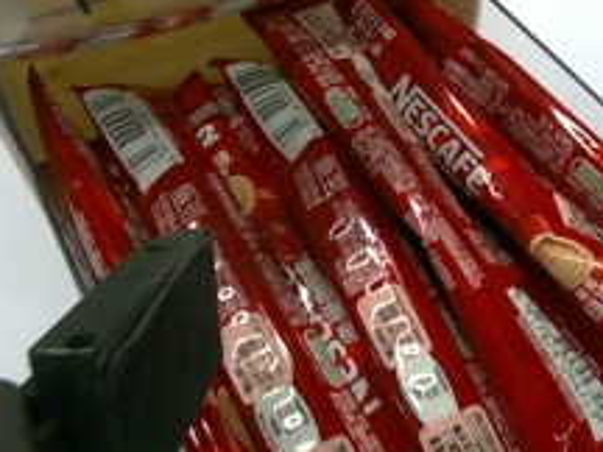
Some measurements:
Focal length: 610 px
**Question:** Tell me how far into the scene the point at (492, 380) sits, measured from the camera. Measure in centimetres.
**Answer:** 11.6 centimetres

**Question:** Of the two, the point at (325, 205) and the point at (425, 12), which one is farther back?
**Answer:** The point at (425, 12)

**Question:** At which pixel can you see any red coffee sticks, and how far away, in centimetres? It may not be in the frame, in which case answer "skip".
**Answer:** (381, 288), 12.9 centimetres

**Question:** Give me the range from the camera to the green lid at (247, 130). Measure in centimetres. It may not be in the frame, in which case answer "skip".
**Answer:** skip

